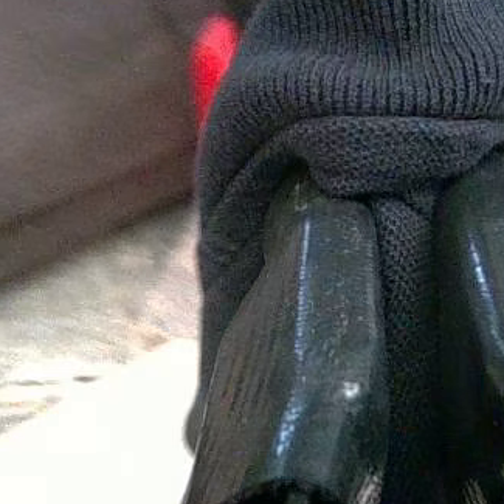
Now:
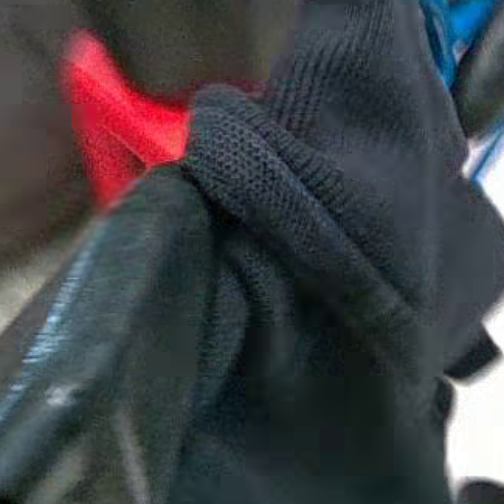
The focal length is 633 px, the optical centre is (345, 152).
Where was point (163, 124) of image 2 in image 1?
hidden
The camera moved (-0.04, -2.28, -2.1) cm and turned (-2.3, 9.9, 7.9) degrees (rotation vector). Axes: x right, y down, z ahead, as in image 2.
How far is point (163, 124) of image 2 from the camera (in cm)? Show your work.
Same point in image 1: hidden, so can't triangulate
Estimated depth ≈ 63.1 cm
